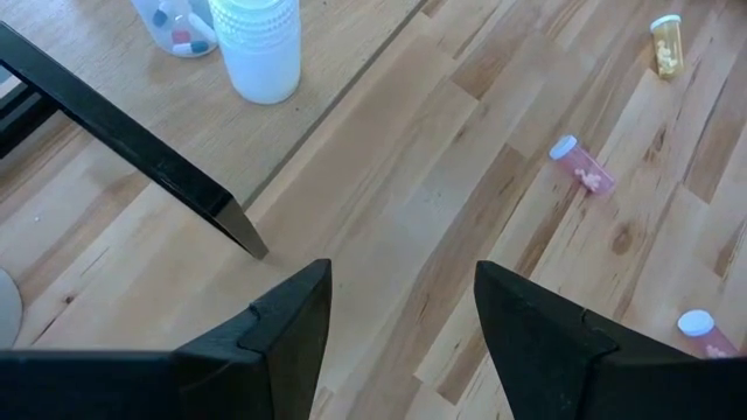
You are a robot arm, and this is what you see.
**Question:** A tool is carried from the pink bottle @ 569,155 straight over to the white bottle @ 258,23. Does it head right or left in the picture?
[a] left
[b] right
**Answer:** a

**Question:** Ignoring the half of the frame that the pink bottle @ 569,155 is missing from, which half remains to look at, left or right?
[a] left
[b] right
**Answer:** b

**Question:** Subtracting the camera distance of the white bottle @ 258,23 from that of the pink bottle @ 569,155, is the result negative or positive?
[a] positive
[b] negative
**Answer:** a

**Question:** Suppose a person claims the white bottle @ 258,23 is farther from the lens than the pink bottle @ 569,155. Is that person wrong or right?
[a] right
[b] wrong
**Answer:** b

